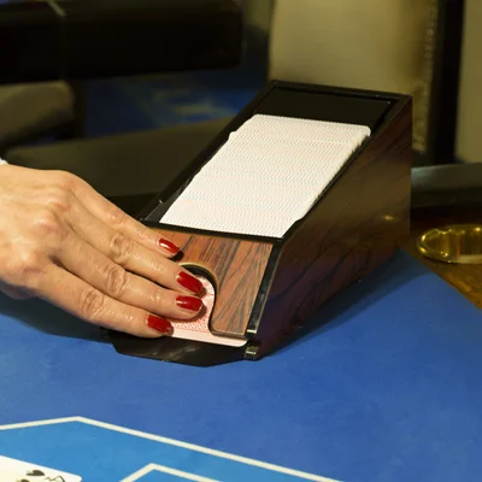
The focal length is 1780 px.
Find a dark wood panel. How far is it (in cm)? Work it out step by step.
Location: (342, 231)
Endpoints: (256, 354), (410, 104)
Size in the image = √((410 - 256)² + (354 - 104)²) = 294 px
True size ≈ 19.0 cm
Distance = focal length · true size / size in the image = 1780 · 19.0 / 294 = 115.0 cm
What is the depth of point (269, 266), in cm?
107.3
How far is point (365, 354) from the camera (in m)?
1.078
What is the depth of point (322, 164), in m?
1.158
